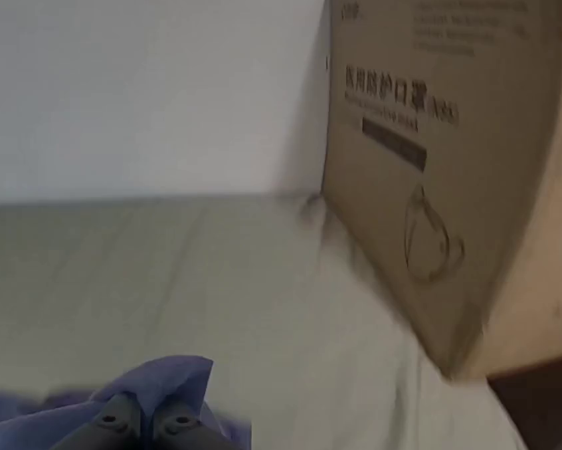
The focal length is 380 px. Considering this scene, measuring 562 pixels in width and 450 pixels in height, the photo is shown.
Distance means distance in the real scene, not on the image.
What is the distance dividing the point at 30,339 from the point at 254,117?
0.655 m

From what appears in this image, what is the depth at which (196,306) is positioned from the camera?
0.498 meters

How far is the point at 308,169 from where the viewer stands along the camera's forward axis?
0.935 m

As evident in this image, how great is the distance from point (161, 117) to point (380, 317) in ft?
1.978

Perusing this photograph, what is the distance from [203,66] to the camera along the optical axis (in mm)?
765

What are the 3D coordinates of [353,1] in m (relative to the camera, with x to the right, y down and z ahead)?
(0.169, -0.416, 0.657)

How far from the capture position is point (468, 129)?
420 mm

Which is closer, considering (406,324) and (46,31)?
(406,324)

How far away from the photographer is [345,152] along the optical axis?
79.8 cm

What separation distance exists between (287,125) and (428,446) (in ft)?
2.324

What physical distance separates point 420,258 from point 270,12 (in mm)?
577

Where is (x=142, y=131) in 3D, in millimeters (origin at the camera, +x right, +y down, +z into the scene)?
(-299, -214, 790)

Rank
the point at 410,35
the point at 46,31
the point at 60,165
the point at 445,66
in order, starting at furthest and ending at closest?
the point at 60,165 → the point at 46,31 → the point at 410,35 → the point at 445,66

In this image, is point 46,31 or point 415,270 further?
point 46,31

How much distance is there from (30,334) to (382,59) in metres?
0.674

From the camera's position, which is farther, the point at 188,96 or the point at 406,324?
the point at 188,96

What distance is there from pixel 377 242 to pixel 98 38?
681 mm

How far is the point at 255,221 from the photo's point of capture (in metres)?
0.767

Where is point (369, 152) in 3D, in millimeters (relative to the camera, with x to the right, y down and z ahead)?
(165, -127, 682)

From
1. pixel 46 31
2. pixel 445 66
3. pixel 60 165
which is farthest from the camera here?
pixel 60 165

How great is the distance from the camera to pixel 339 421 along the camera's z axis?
0.364m

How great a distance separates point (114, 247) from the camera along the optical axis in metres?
0.612

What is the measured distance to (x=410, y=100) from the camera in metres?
0.535
